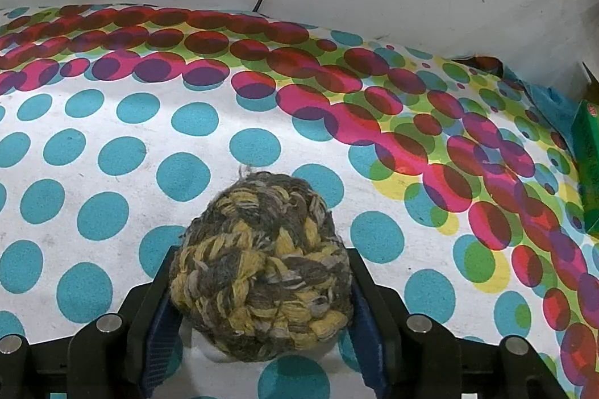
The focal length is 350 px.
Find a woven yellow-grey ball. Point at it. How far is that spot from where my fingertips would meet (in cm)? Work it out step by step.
Where the fingertips would meet: at (265, 263), depth ≈ 12.9 cm
Woven yellow-grey ball: at (258, 274), depth ≈ 7.8 cm
Ahead = object depth - fingertip depth = 7.8 - 12.9 = -5.1 cm
Right of the fingertips ≈ -0.2 cm
Down from the fingertips ≈ -1.2 cm
Distance = sqrt(ahead^2 + right^2 + down^2) = sqrt((-5.1)^2 + (-0.2)^2 + (-1.2)^2) = 5.2 cm
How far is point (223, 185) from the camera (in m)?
0.152
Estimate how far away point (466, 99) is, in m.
0.210
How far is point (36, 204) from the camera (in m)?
0.136
